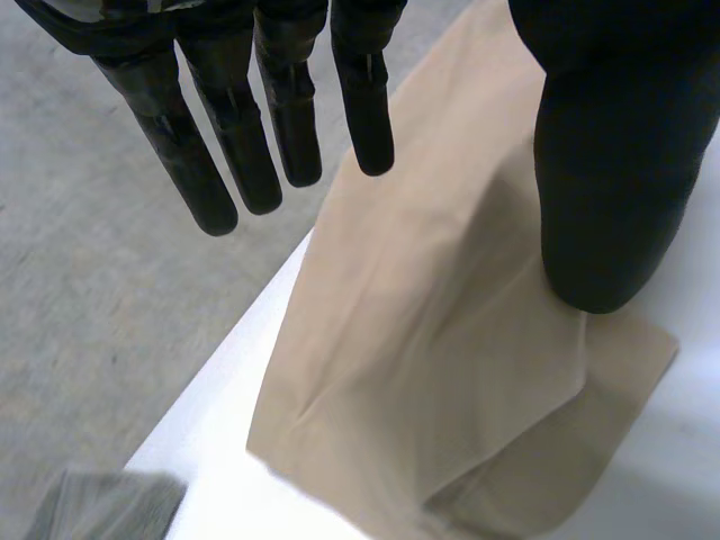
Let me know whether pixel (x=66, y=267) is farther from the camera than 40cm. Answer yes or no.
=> yes
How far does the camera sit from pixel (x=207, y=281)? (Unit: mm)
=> Pixel (x=207, y=281) sits about 649mm away.
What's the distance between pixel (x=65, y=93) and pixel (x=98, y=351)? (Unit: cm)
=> Around 34.0cm, point to point.
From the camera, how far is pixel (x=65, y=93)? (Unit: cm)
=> Approximately 57.1cm.
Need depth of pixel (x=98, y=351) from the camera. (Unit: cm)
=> It's about 57.9cm away.
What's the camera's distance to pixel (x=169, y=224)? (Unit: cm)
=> The camera is 62.6cm from pixel (x=169, y=224).
